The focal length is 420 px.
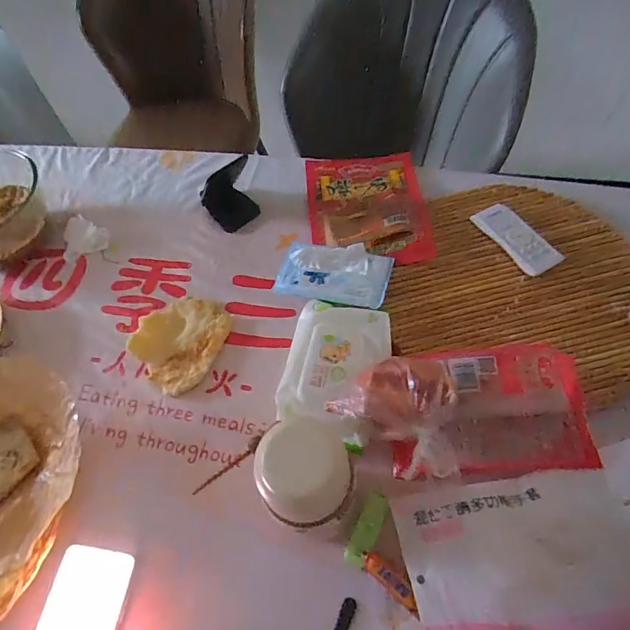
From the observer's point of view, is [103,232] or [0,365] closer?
[0,365]

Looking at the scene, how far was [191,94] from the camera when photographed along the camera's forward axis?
1.304 m

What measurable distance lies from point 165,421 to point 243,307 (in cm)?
18.2

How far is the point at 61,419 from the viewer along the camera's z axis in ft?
1.579

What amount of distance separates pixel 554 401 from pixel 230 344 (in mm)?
391

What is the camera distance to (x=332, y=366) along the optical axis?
0.478 metres

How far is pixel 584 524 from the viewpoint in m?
0.389

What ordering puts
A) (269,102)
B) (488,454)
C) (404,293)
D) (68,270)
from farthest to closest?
(269,102)
(68,270)
(404,293)
(488,454)

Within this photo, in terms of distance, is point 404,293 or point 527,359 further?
point 404,293

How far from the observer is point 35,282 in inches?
24.81

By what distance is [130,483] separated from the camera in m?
0.483

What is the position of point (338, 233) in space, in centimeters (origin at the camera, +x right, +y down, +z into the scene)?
(3.6, -12.3, 63.4)

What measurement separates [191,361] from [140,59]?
1.020m

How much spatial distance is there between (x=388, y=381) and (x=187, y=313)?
302mm

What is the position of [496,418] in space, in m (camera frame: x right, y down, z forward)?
(0.200, 0.114, 0.462)

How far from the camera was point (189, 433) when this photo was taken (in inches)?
19.86

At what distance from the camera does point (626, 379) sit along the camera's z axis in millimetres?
492

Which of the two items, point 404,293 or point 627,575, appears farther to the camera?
point 404,293

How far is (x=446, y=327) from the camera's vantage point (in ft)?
1.781

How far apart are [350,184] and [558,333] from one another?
390mm

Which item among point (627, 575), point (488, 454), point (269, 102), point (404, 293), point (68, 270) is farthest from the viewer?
point (269, 102)

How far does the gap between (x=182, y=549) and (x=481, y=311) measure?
0.459 meters

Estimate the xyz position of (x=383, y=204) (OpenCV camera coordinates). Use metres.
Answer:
(0.106, -0.172, 0.651)
